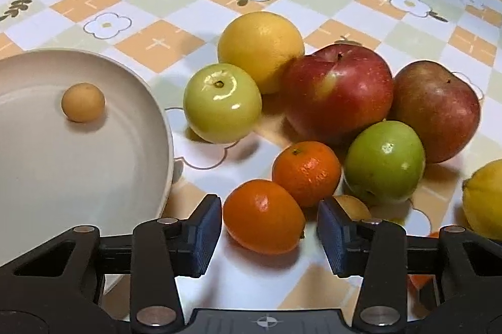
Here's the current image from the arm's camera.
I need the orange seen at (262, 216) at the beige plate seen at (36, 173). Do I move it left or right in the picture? Left.
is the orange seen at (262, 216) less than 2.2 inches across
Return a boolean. True
